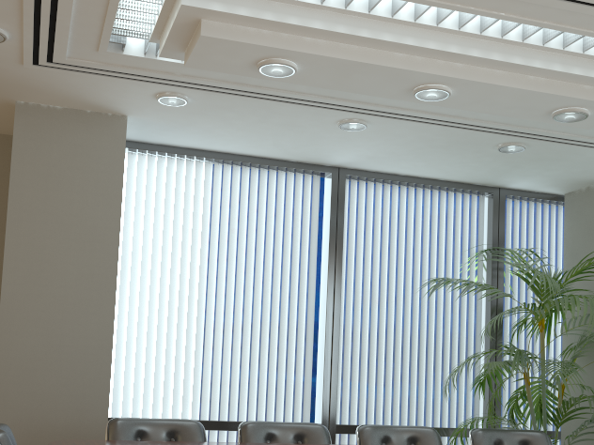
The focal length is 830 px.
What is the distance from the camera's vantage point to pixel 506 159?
6959 mm

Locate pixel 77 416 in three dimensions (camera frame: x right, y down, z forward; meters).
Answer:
(-1.56, 1.37, 5.75)

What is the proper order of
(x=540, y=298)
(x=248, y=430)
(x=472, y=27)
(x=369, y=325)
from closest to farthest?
(x=472, y=27) → (x=248, y=430) → (x=540, y=298) → (x=369, y=325)

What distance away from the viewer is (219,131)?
6537 millimetres

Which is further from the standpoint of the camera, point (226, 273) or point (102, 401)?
point (226, 273)

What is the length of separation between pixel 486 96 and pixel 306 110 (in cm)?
142

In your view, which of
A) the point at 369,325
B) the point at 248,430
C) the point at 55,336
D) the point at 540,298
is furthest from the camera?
the point at 369,325

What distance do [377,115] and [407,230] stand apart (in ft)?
6.26

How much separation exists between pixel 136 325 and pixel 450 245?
3.00 meters

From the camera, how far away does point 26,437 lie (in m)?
5.62

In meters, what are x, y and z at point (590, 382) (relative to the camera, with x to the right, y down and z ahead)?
(2.62, 1.43, 7.33)

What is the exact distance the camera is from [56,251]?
5904 mm

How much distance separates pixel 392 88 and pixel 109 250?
2411mm

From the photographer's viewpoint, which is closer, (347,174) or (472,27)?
(472,27)

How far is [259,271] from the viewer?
7.15 meters

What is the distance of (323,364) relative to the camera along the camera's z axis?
7.08 m

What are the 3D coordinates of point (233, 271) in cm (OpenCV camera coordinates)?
(-54, 42, 708)

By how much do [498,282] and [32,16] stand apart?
4.87 meters

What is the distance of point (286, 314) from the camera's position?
23.5 feet

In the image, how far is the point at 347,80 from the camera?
4831 millimetres

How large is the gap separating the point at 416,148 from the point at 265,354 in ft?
6.99

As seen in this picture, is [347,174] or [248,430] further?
[347,174]

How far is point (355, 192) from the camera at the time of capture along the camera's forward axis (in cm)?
756
